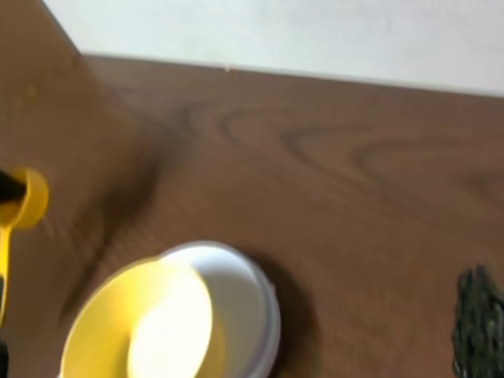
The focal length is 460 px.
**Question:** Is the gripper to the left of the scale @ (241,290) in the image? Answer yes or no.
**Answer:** yes

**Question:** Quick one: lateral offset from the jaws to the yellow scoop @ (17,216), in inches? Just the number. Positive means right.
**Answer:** -7.7

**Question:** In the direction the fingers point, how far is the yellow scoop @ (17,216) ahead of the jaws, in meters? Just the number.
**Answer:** 0.319

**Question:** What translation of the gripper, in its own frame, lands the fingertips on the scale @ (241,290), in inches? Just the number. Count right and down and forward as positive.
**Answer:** 0.9, 6.1, 8.2

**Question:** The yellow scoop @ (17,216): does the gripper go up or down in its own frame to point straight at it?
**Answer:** down

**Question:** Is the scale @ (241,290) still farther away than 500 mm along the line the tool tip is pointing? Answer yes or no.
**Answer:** no

